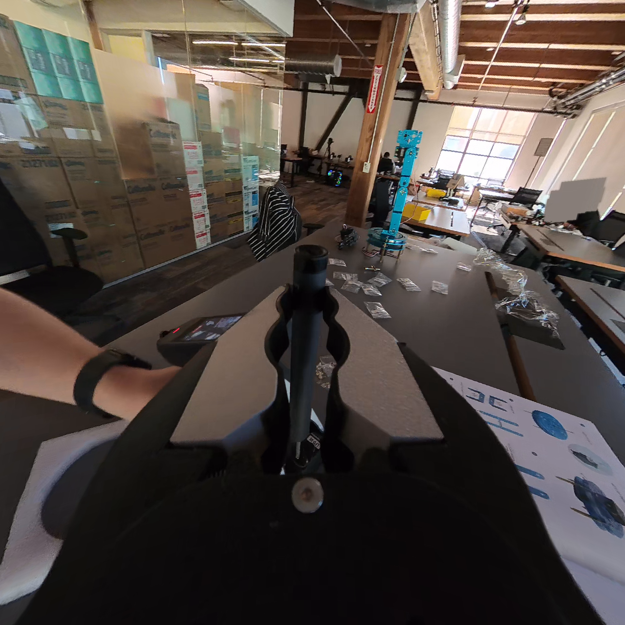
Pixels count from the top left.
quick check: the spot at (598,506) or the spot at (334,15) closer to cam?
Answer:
the spot at (598,506)
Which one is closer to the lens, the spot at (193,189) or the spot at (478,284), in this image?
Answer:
the spot at (478,284)
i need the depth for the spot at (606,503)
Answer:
0.27 m
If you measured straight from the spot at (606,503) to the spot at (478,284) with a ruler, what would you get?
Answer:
0.58 m
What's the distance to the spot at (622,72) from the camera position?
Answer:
4.42 m
